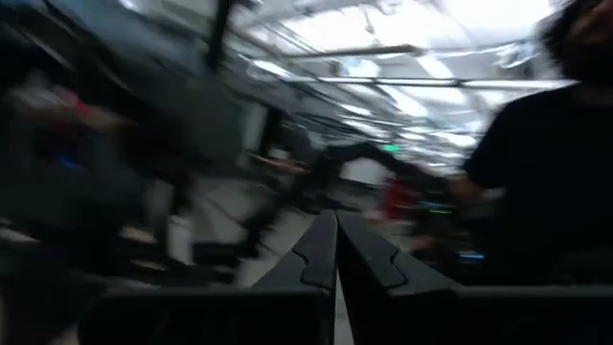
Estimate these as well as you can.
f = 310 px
[request] please estimate depth for pixel 374,275
Give it in metres. Reply in plain English.
[reply] Pixel 374,275 is at a depth of 0.06 metres.
[request] Please compare pixel 293,124 and pixel 302,269 and say which is nearer to the camera. Reply in plain English.
[reply] Of pixel 293,124 and pixel 302,269, the lower depth value goes to pixel 302,269.
[request] hey which is further back, pixel 448,56 or pixel 432,110
Reply in plain English.
[reply] As for pixel 448,56 and pixel 432,110, the farther away is pixel 432,110.
[request] Check: pixel 170,23 nearer than 3 metres to camera? Reply YES or NO.
[reply] NO.
[request] How far from the camera would you say pixel 276,109 is in metres? Reply in plain English.
[reply] Pixel 276,109 has a depth from the camera of 4.99 metres.
[request] how far pixel 374,275 from pixel 170,23
Give it in metres. Reply in plain English.
[reply] Pixel 170,23 lies at a distance from pixel 374,275 of about 5.11 metres.
